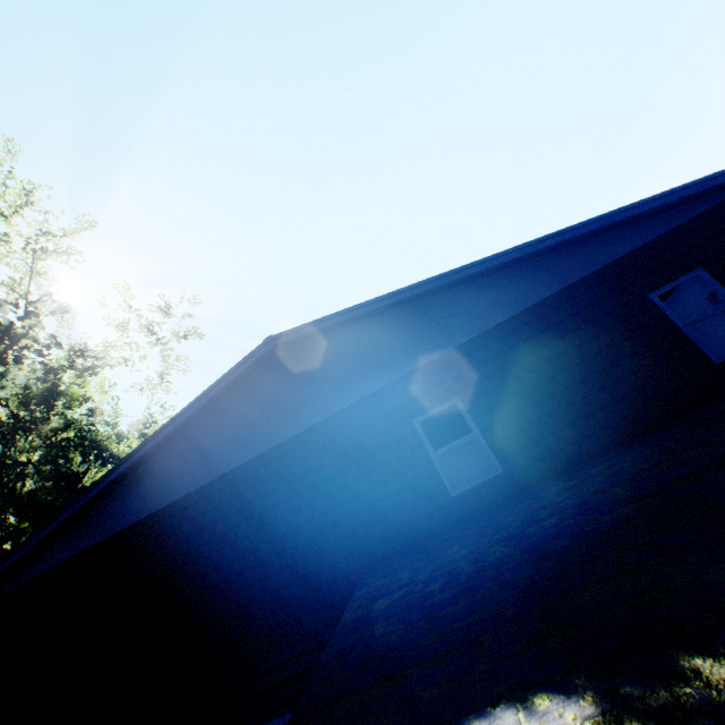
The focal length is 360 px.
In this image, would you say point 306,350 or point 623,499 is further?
point 306,350

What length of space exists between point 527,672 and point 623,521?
2.07 meters

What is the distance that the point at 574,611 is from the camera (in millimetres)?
2805

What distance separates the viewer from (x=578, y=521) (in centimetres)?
425

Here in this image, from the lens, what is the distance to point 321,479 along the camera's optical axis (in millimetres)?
7465

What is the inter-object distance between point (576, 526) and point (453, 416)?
770 centimetres

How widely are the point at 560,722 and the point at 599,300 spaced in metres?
6.91

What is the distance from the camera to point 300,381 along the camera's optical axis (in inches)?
330

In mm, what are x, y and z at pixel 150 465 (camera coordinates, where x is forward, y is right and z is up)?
(8820, -5168, -2494)

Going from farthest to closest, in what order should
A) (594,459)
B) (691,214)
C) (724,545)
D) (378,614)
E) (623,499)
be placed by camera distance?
(691,214)
(594,459)
(378,614)
(623,499)
(724,545)

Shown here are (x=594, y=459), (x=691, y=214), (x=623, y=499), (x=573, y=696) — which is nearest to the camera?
(x=573, y=696)

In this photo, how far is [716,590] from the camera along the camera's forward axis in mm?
2320

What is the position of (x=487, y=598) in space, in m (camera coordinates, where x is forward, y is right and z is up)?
(3.62, 1.25, -2.36)

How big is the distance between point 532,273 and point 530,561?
573cm

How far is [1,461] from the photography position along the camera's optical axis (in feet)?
113

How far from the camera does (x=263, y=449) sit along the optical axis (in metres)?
8.08

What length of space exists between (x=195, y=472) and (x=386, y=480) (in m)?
4.53

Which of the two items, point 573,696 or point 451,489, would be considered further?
point 451,489

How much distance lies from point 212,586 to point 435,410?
5780 mm

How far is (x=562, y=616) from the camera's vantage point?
2814 millimetres

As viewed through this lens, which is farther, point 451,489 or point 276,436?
point 276,436

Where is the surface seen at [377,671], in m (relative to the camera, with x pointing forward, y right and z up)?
(3.38, 0.14, -2.87)

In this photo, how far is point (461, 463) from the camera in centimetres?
1612
